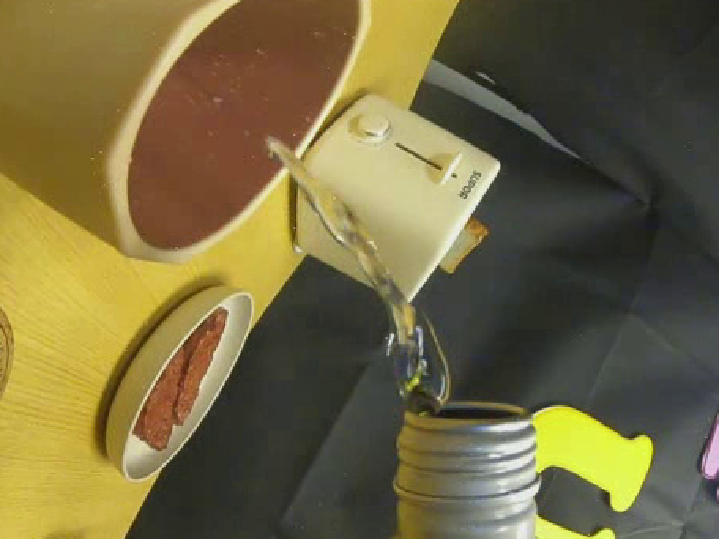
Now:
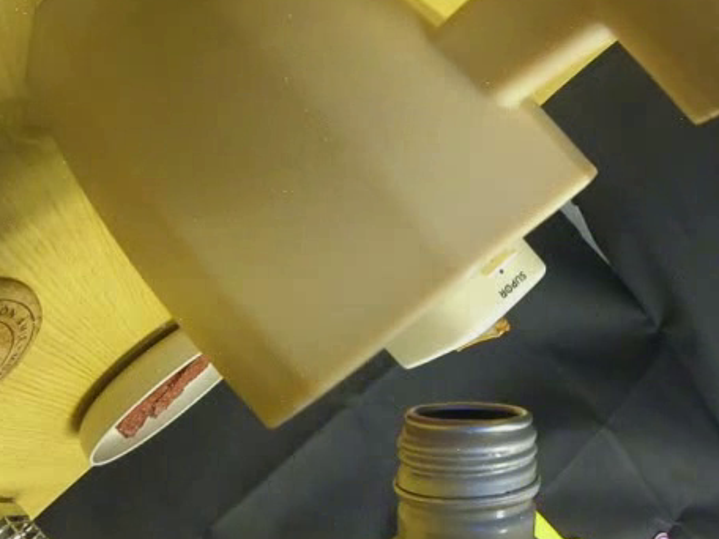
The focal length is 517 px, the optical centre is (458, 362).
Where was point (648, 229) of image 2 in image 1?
[606, 117]
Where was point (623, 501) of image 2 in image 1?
[673, 384]
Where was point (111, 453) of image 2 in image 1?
[147, 468]
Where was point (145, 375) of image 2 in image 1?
[143, 377]
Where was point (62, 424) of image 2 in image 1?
[88, 449]
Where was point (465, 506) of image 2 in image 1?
moved
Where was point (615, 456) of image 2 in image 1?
[652, 341]
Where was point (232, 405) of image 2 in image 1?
[255, 397]
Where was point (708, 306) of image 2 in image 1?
[689, 174]
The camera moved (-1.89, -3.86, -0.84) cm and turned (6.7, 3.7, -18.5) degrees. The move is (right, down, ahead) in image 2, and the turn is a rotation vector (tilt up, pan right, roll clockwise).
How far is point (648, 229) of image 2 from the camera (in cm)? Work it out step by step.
In image 1: (606, 117)
Lens distortion: too large to triangulate
Depth by eye: about 107.8 cm
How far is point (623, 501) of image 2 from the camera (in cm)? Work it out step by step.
In image 1: (673, 384)
Lens distortion: too large to triangulate
Depth by eye: about 102.1 cm
